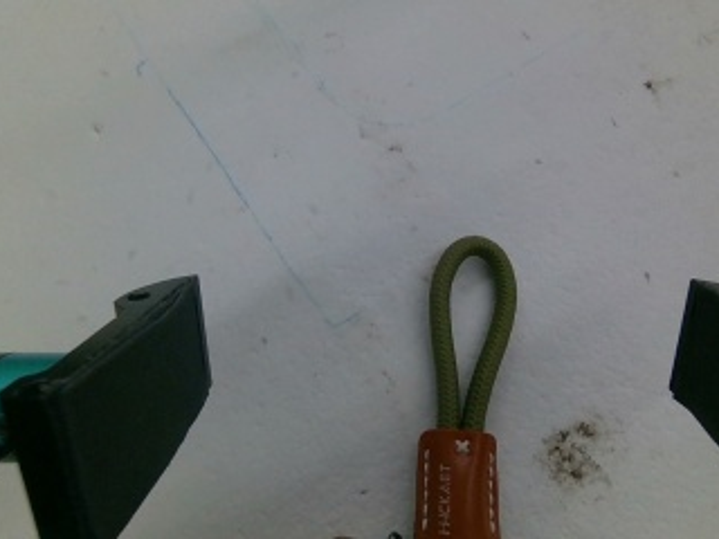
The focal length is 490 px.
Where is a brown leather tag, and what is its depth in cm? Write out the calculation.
Pixel: (459, 499)
Edges: (416, 483), (497, 483)
Size in the image = 497 − 416 = 81 px
Physical size ≈ 2.3 cm
Distance from the camera = focal length × physical size / size in the image = 490 × 2.3 / 81 = 13.9 cm
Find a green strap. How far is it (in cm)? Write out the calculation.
Pixel: (475, 245)
Edges: (472, 236), (472, 430)
Size in the image = 430 − 236 = 194 px
Physical size ≈ 6.4 cm
Distance from the camera = focal length × physical size / size in the image = 490 × 6.4 / 194 = 16.2 cm
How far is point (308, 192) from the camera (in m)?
0.187
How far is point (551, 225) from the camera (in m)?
0.183
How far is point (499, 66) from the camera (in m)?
0.210
